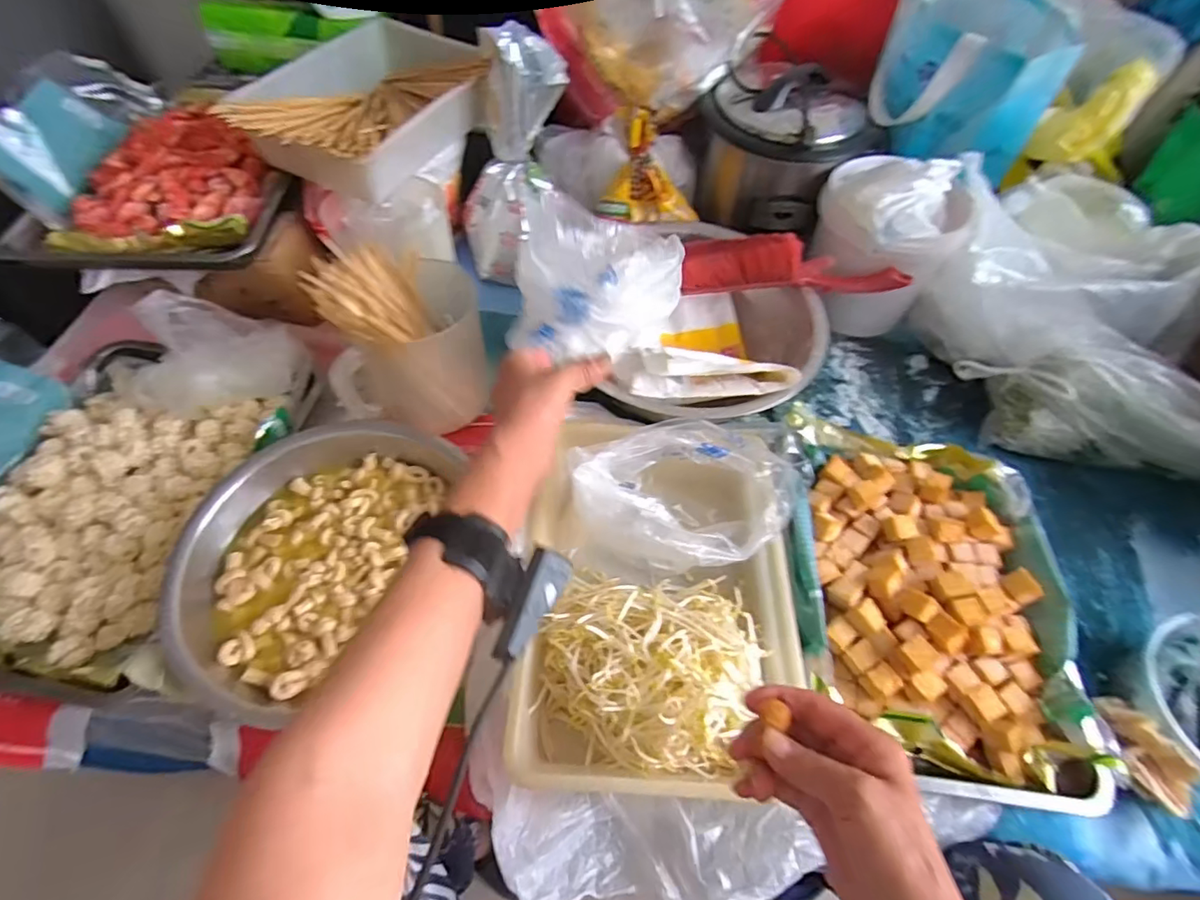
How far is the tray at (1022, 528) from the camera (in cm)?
61.6
